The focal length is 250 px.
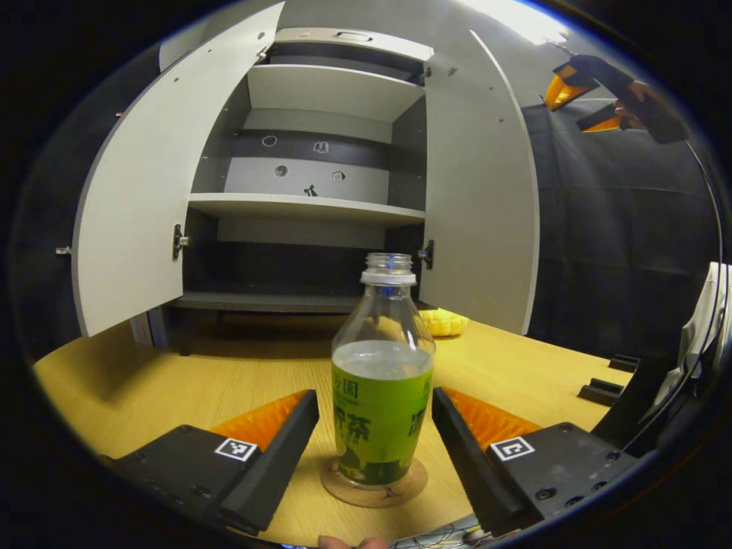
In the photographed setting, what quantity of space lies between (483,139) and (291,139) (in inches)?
22.98

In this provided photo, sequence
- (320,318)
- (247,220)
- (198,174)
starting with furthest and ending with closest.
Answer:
(320,318) → (247,220) → (198,174)

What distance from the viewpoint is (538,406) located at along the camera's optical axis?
0.872 ft

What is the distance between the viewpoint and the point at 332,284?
26.63 inches

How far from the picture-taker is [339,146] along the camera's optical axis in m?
0.68

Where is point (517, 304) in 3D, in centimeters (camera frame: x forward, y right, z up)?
(26.7, 19.3, -4.3)

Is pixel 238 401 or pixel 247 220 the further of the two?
pixel 247 220

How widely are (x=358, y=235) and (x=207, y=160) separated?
1.587 feet

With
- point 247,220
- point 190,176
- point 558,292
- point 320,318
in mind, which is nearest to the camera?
point 190,176

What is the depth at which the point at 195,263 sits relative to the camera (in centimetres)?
43.6

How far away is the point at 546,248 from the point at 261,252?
1.33 metres

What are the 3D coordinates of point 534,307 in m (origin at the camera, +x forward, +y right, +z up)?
(1.071, 0.897, -0.199)

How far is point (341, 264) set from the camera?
2.318 ft

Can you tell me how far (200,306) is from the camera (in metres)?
0.36

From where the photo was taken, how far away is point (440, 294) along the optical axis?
42.8cm

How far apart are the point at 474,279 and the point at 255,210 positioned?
0.46 metres

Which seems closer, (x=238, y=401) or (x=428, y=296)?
(x=238, y=401)

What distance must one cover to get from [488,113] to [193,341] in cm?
77.3

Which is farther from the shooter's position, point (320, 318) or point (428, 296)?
point (320, 318)

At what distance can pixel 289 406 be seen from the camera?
0.12 meters

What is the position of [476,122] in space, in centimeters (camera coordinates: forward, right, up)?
(31.4, 18.9, 30.3)

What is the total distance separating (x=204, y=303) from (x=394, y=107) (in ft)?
2.65

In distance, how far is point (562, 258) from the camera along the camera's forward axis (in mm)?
998
